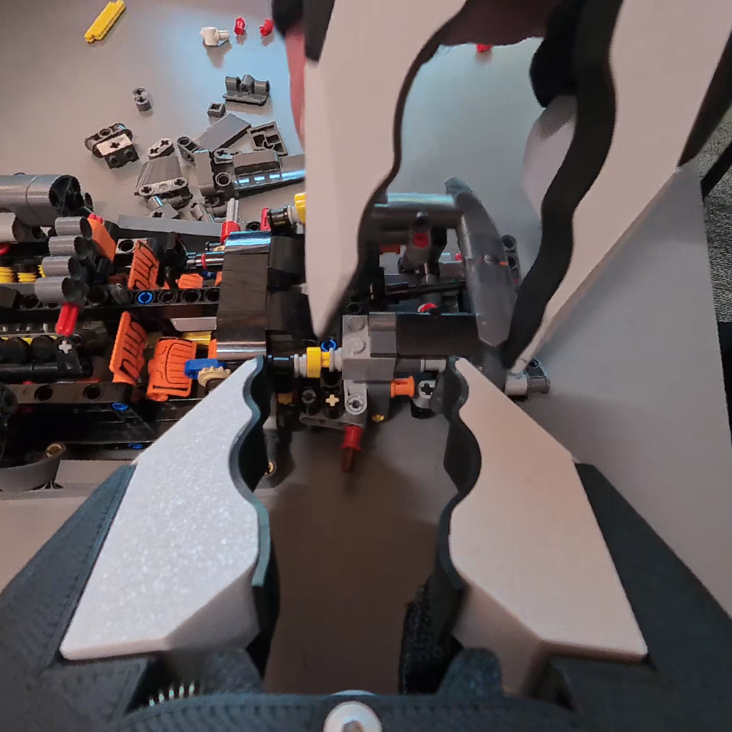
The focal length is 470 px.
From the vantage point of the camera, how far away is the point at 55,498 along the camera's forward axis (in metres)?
0.164

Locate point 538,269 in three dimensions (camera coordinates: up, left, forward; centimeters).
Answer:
(2.6, -4.8, 13.5)

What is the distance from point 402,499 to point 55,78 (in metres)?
0.317

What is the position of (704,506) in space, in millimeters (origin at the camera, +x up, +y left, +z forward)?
(-51, -121, 166)

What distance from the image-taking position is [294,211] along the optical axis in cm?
17.5

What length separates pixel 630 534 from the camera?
0.075m

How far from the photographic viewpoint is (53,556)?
2.74 inches

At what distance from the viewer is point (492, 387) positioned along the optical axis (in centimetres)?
11.5

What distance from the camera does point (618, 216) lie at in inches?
4.72

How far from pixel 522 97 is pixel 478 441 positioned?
0.859ft

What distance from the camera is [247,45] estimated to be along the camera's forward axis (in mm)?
309

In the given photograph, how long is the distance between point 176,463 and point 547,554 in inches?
2.69

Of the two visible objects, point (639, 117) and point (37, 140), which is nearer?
point (639, 117)

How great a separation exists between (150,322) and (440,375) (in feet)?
0.346

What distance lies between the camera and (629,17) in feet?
0.340

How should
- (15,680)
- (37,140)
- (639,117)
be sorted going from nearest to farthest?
(15,680), (639,117), (37,140)

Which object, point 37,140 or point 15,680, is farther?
point 37,140

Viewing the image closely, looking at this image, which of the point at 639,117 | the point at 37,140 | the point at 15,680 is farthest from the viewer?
the point at 37,140

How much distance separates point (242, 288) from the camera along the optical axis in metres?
0.159

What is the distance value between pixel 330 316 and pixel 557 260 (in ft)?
0.204

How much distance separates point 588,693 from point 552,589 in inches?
0.56

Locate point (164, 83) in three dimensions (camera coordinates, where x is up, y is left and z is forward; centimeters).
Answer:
(16.3, 11.8, 28.9)
